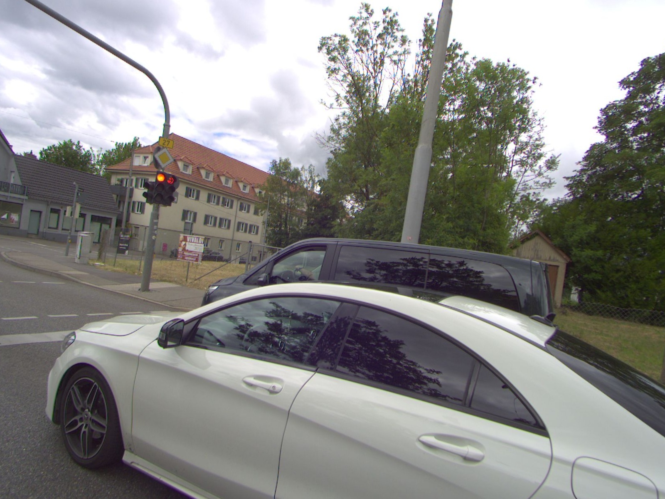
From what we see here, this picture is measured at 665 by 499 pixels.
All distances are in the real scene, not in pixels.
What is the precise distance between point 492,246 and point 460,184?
2482 mm

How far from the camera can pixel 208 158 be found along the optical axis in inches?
2284

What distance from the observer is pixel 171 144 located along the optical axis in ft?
36.7

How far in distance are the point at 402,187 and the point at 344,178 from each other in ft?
53.9

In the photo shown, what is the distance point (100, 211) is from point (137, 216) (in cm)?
766

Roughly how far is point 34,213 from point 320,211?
91.4 feet

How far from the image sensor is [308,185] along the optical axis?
159ft

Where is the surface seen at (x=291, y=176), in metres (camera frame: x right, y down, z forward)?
(-4.33, -7.29, 42.55)

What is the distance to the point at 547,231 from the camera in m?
23.1

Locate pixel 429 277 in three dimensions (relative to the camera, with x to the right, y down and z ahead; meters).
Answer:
(1.04, 0.29, 4.48)

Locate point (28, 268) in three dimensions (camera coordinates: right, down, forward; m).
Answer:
(-9.93, 0.61, 12.87)

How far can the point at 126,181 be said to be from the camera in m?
50.4

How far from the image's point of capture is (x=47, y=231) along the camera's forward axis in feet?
122

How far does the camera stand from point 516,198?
18.5m

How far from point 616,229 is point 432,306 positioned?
23127 mm

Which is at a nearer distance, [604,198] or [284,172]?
[604,198]

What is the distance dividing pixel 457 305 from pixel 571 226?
73.7 ft

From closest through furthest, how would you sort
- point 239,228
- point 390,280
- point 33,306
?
point 390,280 → point 33,306 → point 239,228

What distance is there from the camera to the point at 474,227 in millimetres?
11694

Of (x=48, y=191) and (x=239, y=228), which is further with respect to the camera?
(x=239, y=228)

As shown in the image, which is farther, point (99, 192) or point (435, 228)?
point (99, 192)

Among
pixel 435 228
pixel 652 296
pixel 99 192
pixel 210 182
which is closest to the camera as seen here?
pixel 435 228

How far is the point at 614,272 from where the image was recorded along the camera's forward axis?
2048 centimetres
